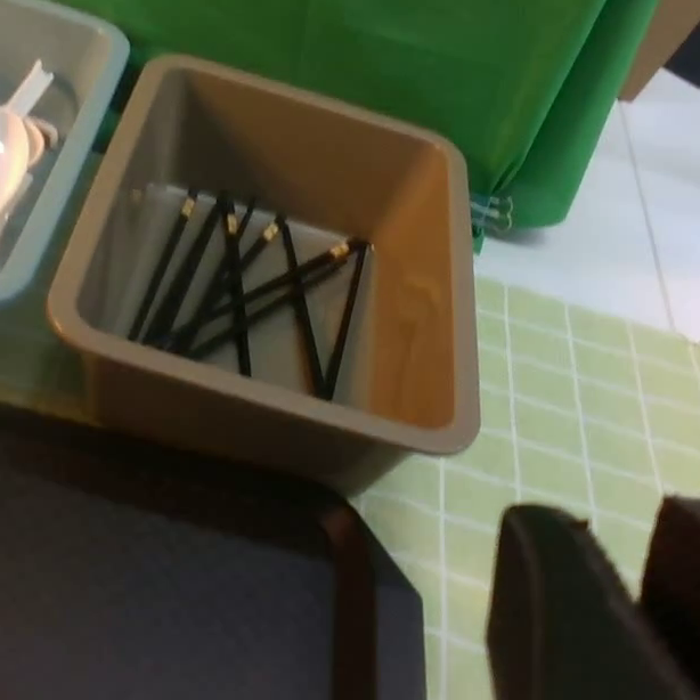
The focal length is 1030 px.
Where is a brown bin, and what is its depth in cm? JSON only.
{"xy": [273, 415], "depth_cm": 51.5}
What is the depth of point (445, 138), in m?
0.702
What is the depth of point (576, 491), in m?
0.634
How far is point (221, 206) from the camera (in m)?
0.743
